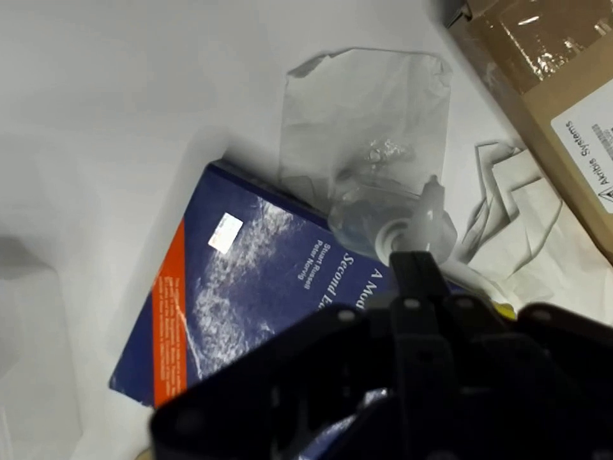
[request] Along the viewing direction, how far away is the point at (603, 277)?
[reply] 34.1 centimeters
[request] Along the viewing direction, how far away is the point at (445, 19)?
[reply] 33.3 centimeters
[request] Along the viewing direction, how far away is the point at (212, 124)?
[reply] 35.1 centimeters
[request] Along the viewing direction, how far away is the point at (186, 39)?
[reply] 33.9 centimeters
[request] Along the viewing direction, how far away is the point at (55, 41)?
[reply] 34.4 centimeters
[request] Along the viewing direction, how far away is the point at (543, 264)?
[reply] 33.8 centimeters
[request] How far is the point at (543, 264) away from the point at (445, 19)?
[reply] 19.2 centimeters
